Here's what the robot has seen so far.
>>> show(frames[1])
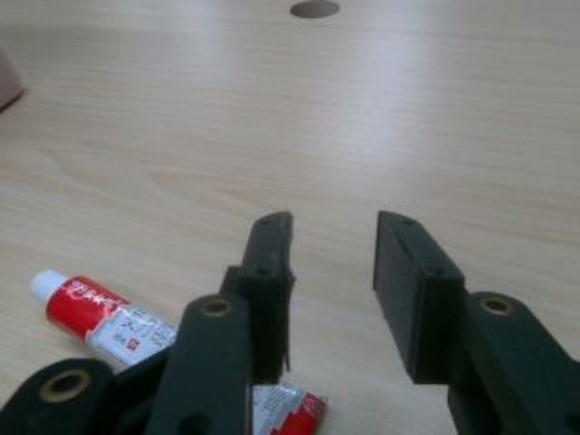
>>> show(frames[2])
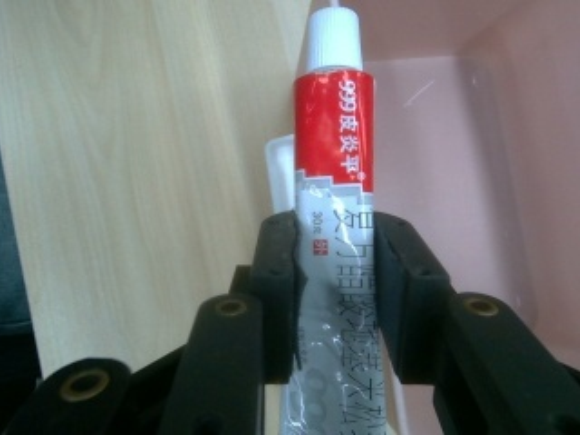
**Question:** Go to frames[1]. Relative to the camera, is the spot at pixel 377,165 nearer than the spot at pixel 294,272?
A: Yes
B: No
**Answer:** B

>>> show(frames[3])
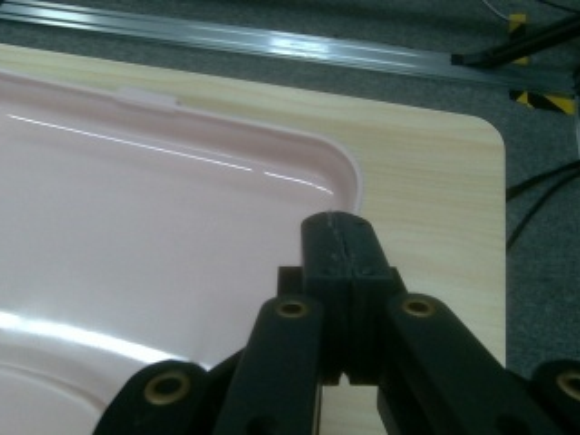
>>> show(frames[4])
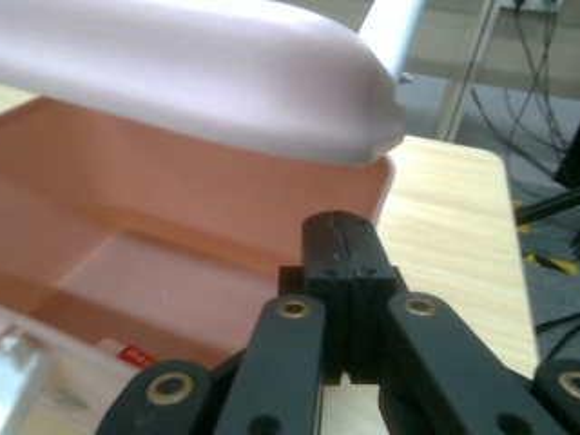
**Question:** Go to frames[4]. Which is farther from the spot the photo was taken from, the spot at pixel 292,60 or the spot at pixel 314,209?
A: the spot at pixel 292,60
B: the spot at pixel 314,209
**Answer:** B

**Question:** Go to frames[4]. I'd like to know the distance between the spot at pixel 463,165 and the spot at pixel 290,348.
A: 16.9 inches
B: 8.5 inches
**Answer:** A

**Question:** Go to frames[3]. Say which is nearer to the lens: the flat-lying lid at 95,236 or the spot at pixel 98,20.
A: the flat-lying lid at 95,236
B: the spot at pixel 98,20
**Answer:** A

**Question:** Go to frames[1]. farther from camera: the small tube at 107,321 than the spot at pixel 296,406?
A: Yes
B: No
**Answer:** A

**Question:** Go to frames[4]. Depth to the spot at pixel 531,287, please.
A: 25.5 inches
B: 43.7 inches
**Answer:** B

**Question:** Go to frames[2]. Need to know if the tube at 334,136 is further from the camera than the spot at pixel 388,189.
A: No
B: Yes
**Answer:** A

